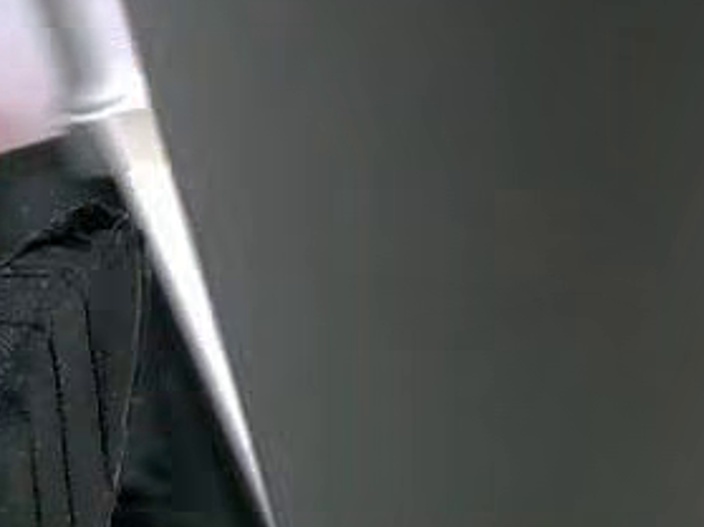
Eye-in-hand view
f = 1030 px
Q1. Distance of the surface at [685, 81] from the lens?
[1] 8 centimetres [2] 4 centimetres
A1. [2]

Q2. the depth at the surface at [51, 344]?
[1] 8 centimetres [2] 14 centimetres
A2. [1]

Q3. Depth of the surface at [49, 361] from the viewer?
[1] 13 centimetres [2] 8 centimetres
A3. [2]

Q4. The surface at [621, 3] is it farther from camera than the surface at [59, 414]?
[1] No [2] Yes
A4. [1]

Q5. How far away does the surface at [97, 255] sit from the point where this was shot?
[1] 6 centimetres [2] 4 centimetres [3] 12 centimetres [4] 9 centimetres
A5. [4]

Q6. If I drew a straight line from the surface at [685, 81] to the surface at [59, 414], how long would it be?
[1] 5 centimetres [2] 26 centimetres [3] 12 centimetres [4] 2 centimetres
A6. [1]

